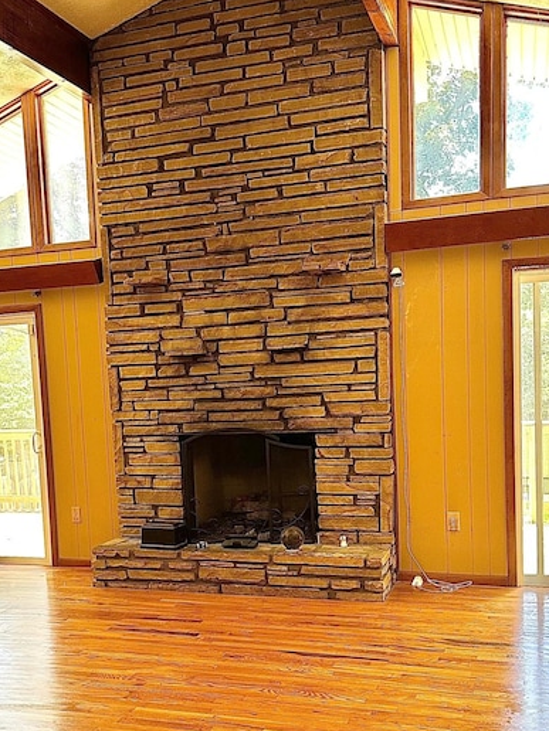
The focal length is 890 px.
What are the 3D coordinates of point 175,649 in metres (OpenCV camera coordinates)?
(-0.50, 1.43, 4.36)

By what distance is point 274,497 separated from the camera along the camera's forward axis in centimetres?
587

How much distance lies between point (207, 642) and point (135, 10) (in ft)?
13.3

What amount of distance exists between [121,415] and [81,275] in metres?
1.01

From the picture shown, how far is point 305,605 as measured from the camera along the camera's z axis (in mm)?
5150

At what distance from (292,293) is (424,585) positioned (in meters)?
2.00

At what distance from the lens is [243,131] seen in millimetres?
5837

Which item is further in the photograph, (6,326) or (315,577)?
(6,326)

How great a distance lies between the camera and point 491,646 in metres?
4.32

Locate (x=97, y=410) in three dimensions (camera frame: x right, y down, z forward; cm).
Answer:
(-127, 32, 634)

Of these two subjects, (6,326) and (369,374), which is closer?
(369,374)

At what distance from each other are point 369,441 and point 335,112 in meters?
2.01

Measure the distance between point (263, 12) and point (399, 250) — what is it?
1726 mm

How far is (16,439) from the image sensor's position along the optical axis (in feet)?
21.6

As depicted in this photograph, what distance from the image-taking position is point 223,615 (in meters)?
4.98

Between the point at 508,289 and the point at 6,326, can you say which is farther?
the point at 6,326

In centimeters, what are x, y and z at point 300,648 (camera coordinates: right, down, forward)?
(13, 141, 435)

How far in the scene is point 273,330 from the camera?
575cm

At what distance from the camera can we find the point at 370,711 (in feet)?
11.6

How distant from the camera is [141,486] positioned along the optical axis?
606 cm

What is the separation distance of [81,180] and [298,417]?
2.34 m
